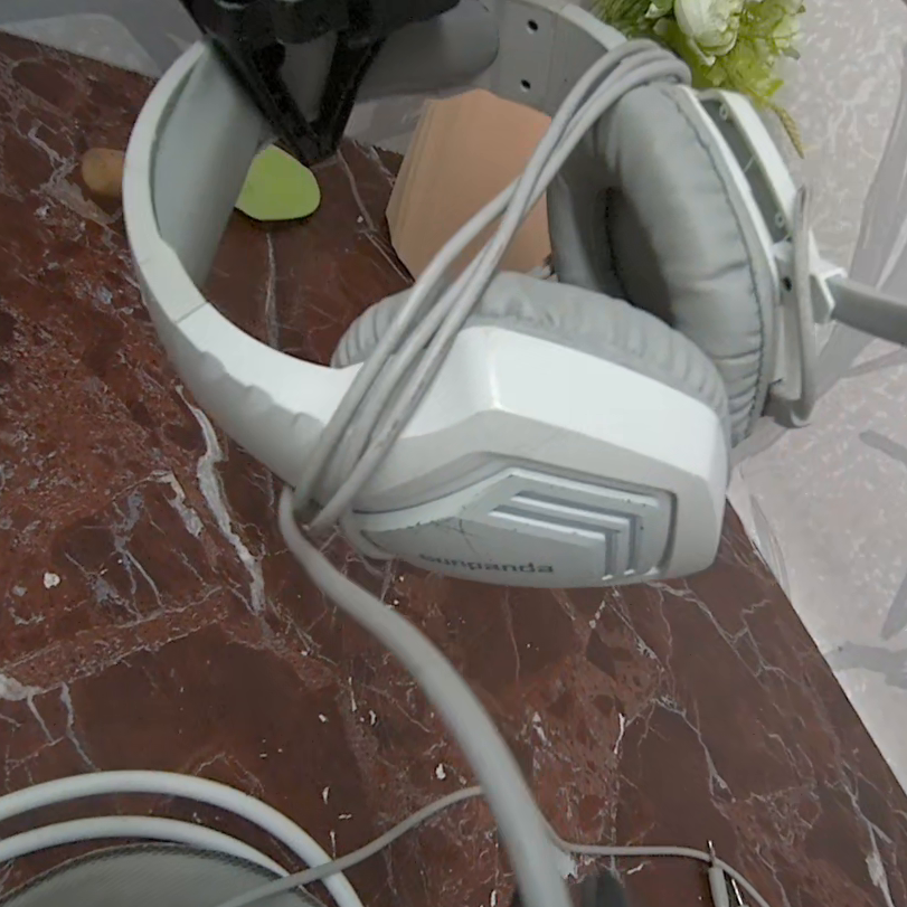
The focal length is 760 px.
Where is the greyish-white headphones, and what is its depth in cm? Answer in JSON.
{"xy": [516, 427], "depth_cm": 17.2}
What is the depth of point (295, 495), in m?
0.19
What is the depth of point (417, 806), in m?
0.36
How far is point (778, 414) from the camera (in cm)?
21.4
